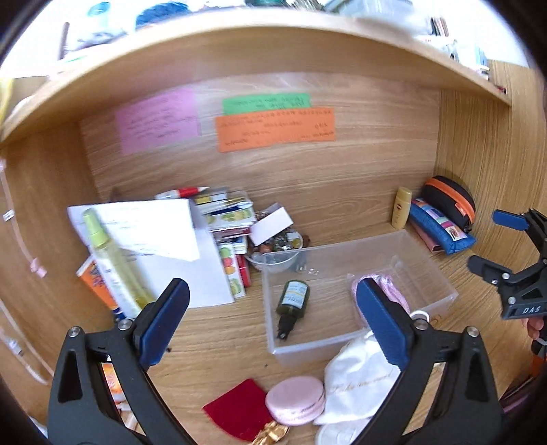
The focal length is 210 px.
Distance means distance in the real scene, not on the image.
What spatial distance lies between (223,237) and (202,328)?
0.498ft

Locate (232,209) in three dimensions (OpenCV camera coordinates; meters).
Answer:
(-0.061, -0.017, 0.311)

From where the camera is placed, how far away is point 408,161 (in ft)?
1.356

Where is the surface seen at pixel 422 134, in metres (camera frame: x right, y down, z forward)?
(0.362, -0.209, 0.383)

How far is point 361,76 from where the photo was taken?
301mm

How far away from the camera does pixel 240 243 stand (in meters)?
0.307

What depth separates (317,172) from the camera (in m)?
0.389

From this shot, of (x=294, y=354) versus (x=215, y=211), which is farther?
(x=215, y=211)

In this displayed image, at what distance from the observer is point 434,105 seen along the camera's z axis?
0.345 metres

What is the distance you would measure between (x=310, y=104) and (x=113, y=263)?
0.387m

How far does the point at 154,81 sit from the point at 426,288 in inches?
21.62

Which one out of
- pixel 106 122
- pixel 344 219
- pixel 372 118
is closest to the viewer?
pixel 106 122

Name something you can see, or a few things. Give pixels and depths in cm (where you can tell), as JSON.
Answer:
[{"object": "red pouch", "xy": [239, 412]}, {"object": "desk", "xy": [212, 328], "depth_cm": 28.6}, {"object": "clear bin", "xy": [428, 270]}, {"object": "dark green spray bottle", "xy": [291, 305], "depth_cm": 26.9}, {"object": "pink cord", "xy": [392, 291]}]

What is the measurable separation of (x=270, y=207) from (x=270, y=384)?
293 millimetres

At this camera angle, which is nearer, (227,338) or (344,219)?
(227,338)

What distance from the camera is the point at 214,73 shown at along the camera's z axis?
0.261 m

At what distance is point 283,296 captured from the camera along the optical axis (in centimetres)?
28.7

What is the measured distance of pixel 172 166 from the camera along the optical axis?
0.326 m
